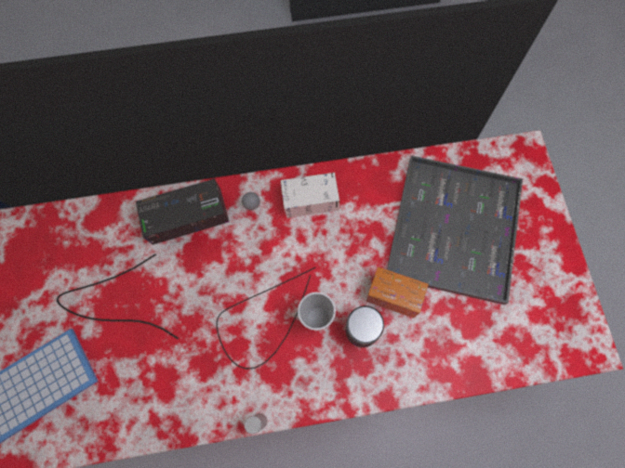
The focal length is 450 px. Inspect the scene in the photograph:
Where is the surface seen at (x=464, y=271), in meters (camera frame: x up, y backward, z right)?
(-0.085, -0.999, 0.345)

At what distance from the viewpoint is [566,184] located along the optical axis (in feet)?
5.900

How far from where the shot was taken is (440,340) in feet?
3.145

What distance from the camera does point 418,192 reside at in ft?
3.494

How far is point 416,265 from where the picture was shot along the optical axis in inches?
39.76

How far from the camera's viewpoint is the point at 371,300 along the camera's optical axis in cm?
95.6

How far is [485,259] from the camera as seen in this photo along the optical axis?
100.5 centimetres

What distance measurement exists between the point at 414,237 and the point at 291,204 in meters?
0.292

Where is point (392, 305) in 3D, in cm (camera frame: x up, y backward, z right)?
(-14.7, -92.1, 16.7)

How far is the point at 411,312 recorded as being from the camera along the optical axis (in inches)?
36.39

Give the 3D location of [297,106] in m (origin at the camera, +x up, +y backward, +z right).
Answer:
(0.345, -1.219, -0.040)

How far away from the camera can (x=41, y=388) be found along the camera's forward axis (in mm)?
957

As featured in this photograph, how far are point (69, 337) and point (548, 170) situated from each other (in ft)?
3.800

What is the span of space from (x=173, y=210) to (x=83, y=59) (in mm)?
357

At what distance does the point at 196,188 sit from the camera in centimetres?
103.6

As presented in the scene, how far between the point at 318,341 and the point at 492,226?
0.481 meters
